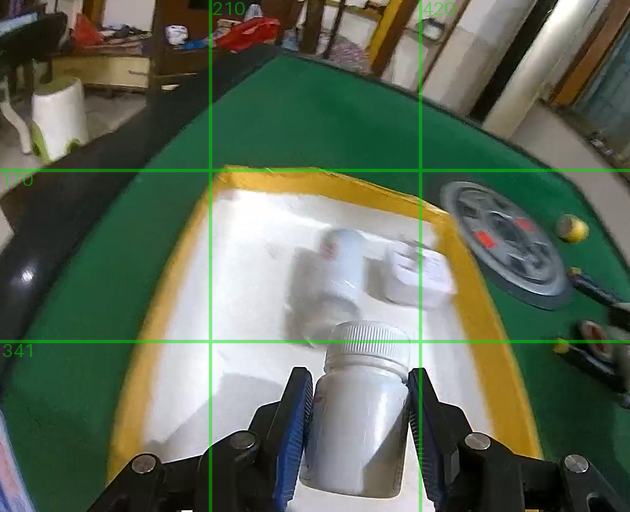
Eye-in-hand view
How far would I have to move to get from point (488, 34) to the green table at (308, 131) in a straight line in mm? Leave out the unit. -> 2194
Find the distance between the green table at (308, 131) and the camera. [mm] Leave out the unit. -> 380
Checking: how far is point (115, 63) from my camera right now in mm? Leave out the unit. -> 1585
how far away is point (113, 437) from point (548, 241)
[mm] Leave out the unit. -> 519
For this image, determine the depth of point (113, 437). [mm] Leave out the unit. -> 125
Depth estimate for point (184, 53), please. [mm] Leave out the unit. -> 1258
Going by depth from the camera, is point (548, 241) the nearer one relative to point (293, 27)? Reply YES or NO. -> YES
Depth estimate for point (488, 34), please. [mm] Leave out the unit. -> 1678
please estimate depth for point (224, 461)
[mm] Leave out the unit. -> 65
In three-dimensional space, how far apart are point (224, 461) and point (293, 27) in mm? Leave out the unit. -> 2189
